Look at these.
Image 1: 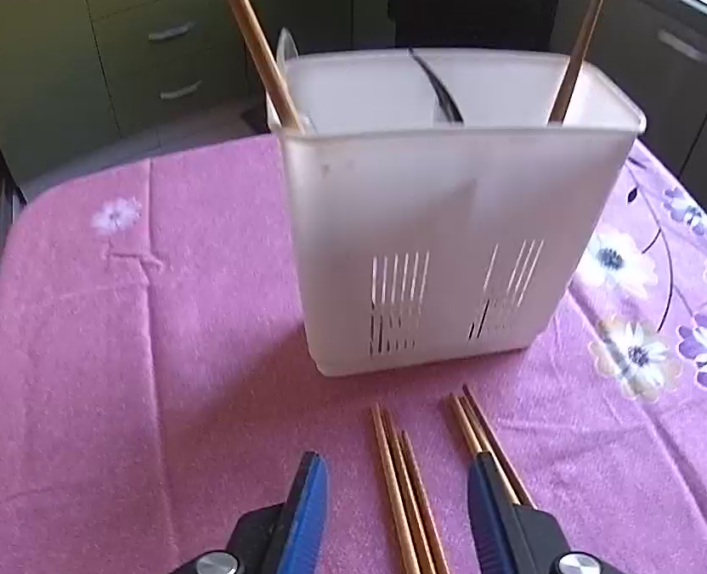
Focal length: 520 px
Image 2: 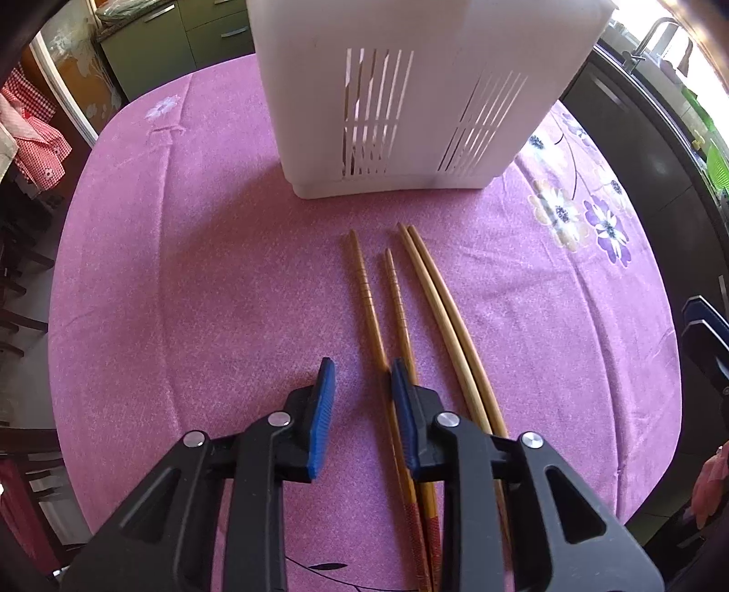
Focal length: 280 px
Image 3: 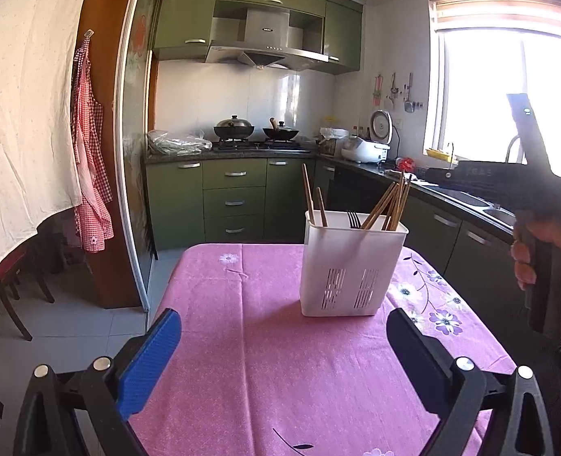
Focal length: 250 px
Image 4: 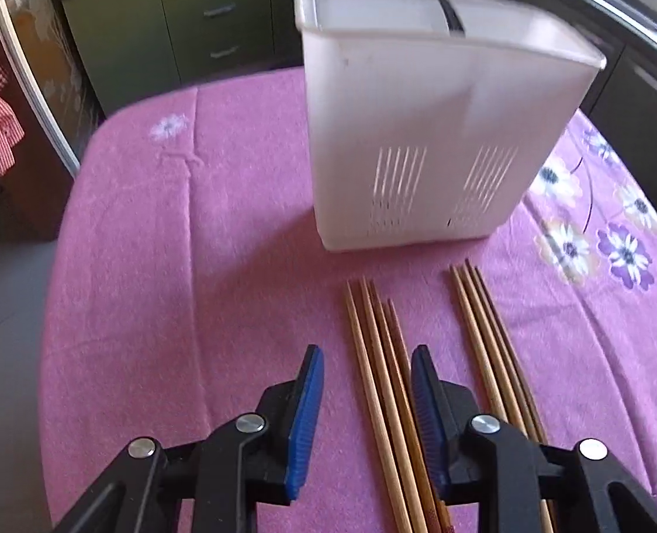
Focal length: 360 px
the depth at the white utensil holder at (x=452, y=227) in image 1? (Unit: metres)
approx. 0.205 metres
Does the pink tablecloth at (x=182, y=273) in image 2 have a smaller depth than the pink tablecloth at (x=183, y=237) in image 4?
yes
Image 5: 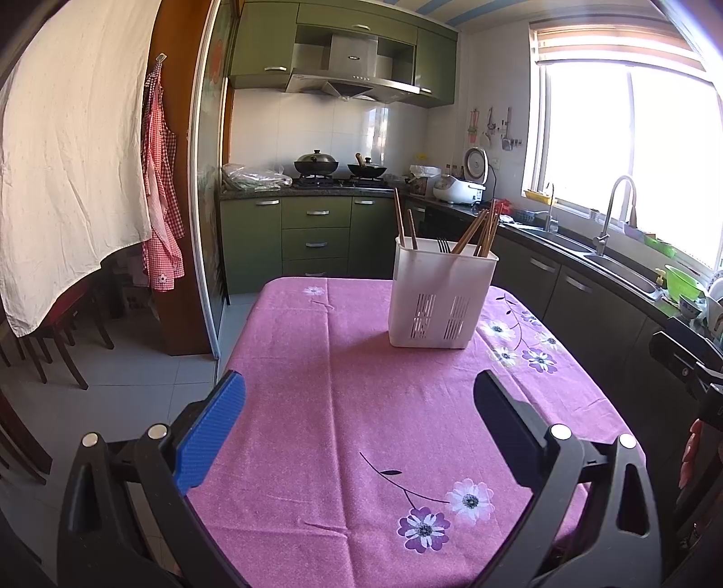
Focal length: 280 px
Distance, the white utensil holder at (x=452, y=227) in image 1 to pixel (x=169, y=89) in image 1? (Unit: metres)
approx. 1.669 metres
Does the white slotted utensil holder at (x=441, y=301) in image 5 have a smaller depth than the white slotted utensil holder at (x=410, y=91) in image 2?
no
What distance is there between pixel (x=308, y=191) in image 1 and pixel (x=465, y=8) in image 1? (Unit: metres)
approx. 1.235 metres
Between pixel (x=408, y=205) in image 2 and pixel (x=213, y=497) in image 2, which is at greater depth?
pixel (x=408, y=205) in image 2
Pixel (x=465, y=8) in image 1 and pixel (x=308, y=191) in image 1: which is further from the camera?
pixel (x=465, y=8) in image 1
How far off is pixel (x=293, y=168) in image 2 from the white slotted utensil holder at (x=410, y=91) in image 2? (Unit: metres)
approx. 0.068 metres
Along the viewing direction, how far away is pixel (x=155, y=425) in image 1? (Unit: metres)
approx. 0.268 metres
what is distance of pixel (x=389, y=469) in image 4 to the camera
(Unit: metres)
approx. 0.176 metres
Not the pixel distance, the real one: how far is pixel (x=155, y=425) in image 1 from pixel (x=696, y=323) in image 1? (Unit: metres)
approx. 0.359 metres
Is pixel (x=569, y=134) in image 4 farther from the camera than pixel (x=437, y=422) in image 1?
yes
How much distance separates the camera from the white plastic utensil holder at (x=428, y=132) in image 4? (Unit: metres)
approx. 0.153 metres
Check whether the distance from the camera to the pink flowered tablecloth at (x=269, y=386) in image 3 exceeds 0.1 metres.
yes
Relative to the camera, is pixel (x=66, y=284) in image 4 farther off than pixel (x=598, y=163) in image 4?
no
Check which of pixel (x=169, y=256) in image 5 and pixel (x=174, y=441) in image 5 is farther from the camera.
pixel (x=169, y=256) in image 5
